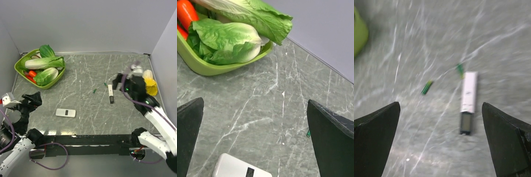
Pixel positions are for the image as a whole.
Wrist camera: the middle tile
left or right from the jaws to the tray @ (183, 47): left
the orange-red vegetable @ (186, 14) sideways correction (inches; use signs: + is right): -6.7
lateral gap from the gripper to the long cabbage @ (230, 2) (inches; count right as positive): -2.9
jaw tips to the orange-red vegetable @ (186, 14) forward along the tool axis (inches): 11.7
